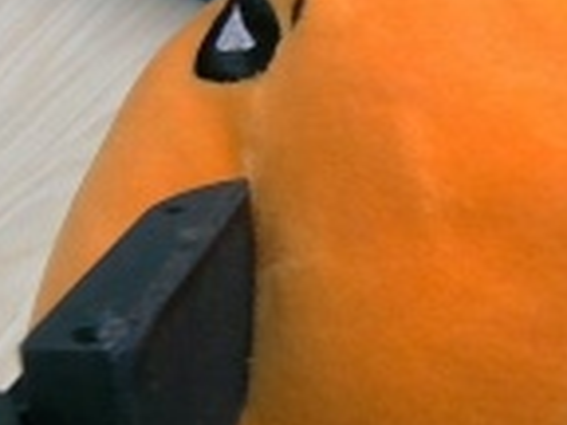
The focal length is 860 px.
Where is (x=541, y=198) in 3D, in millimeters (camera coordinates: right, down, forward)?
(23, -1, 74)

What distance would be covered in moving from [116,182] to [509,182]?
47 millimetres

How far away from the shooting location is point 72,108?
286 millimetres

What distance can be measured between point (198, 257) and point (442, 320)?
2.2cm

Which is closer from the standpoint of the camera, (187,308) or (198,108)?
(187,308)

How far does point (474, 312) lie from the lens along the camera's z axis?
74 millimetres

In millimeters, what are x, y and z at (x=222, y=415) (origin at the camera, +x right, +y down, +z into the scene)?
(-5, 19, 82)

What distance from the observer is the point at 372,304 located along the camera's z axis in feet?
0.256

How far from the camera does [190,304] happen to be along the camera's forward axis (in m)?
0.075

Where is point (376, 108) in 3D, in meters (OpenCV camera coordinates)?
(0.009, -0.010, 0.079)

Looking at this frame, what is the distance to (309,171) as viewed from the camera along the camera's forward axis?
84 mm

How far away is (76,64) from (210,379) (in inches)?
9.53

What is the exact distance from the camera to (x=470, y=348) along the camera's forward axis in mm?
74

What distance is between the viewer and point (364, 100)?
0.080 metres

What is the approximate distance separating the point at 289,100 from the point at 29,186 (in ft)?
0.629

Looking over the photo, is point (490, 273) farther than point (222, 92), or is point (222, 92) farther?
point (222, 92)

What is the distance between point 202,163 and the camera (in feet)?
0.310

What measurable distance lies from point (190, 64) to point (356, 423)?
0.148 feet

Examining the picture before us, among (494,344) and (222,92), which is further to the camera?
(222,92)

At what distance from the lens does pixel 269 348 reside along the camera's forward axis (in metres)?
0.085
